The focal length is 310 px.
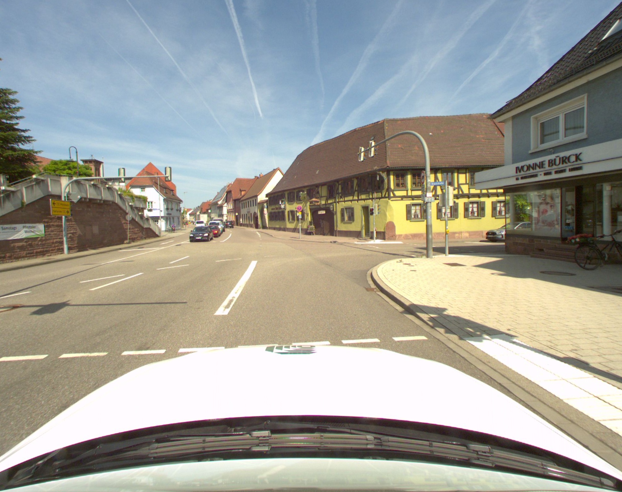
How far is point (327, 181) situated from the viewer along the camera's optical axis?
3501cm

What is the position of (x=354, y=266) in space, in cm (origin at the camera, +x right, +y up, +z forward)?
(163, -75, 1210)

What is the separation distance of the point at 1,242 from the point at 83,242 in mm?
7625

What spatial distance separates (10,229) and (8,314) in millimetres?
15048

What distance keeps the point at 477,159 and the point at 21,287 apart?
109 feet

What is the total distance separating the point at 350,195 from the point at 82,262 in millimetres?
23935

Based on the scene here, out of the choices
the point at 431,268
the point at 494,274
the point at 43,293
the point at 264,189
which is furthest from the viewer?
the point at 264,189

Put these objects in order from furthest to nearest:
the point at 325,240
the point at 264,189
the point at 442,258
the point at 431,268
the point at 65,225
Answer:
1. the point at 264,189
2. the point at 325,240
3. the point at 65,225
4. the point at 442,258
5. the point at 431,268

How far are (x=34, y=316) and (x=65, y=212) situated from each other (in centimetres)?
1831

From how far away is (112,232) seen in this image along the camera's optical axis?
27.1 metres

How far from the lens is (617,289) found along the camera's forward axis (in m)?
6.98

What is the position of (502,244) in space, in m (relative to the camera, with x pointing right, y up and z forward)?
(8.95, 0.12, 15.28)

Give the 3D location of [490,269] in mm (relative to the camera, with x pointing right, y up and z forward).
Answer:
(5476, -686, 9979)

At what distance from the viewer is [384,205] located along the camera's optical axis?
28.5 meters

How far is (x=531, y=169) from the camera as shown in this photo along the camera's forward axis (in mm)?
11759

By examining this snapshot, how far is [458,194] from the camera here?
1140 inches

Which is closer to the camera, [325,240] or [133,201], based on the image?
[325,240]

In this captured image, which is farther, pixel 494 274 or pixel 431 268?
pixel 431 268

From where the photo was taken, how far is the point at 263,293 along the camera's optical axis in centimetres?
731

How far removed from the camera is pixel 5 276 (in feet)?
36.7

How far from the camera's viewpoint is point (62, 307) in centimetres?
587

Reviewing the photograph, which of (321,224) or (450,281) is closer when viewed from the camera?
(450,281)

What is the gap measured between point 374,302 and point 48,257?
21.6 metres
